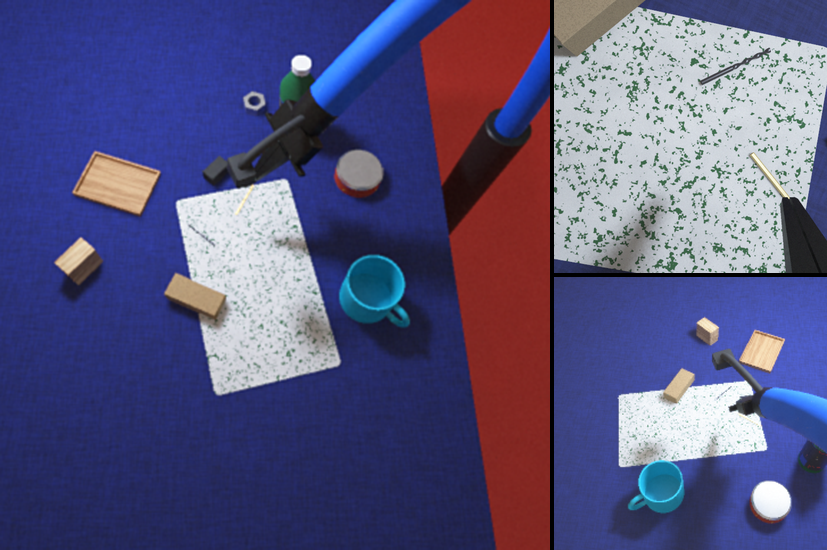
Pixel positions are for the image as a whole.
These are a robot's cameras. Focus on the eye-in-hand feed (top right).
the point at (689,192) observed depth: 0.210 m
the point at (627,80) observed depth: 0.214 m
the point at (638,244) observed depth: 0.208 m
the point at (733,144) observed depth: 0.212 m
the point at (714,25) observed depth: 0.216 m
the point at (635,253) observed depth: 0.208 m
